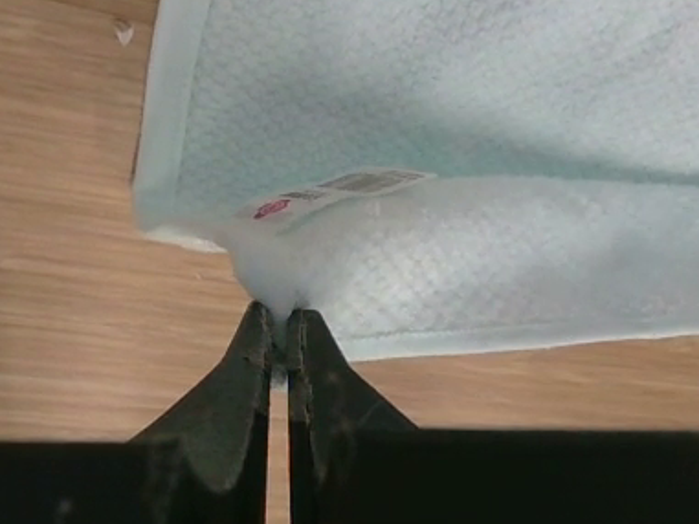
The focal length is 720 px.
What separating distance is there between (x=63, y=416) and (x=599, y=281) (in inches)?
7.67

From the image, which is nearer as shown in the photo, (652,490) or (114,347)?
(652,490)

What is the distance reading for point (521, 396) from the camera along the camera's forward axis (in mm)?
312

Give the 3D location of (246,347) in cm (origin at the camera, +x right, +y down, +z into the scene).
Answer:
(-1.7, 1.4, 11.5)

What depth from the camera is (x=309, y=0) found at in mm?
193

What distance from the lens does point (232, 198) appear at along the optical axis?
21.9 centimetres

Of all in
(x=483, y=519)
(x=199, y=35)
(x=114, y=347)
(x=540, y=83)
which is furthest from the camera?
(x=114, y=347)

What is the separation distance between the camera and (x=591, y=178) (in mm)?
249

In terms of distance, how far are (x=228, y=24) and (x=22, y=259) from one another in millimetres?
97

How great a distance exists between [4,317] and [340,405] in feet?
0.58

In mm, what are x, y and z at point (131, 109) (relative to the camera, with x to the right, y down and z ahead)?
(-62, -43, 199)

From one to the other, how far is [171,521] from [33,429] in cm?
25.3

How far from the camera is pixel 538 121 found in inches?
9.12

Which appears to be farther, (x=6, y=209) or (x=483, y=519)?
(x=6, y=209)

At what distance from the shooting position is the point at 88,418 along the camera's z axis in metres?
0.26

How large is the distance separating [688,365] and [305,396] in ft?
0.92

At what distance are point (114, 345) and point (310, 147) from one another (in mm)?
98

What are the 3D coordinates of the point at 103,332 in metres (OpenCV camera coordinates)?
(-0.084, 0.024, 0.241)

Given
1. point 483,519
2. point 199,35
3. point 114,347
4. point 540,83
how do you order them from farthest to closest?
point 114,347 > point 540,83 > point 199,35 > point 483,519

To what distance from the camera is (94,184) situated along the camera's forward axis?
209 mm

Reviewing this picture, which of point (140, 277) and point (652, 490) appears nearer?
point (652, 490)

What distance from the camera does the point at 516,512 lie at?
3.3cm

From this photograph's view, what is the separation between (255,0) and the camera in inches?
7.46
